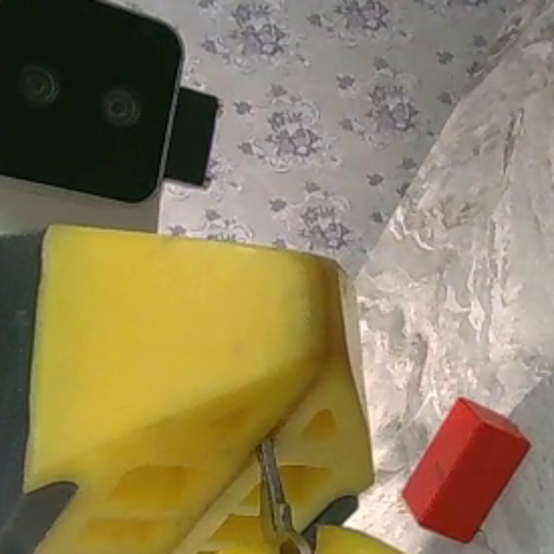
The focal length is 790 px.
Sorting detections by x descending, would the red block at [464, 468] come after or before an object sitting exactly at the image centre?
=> before
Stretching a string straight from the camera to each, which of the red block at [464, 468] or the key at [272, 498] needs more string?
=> the red block
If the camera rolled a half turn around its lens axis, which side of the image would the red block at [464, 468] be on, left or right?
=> left
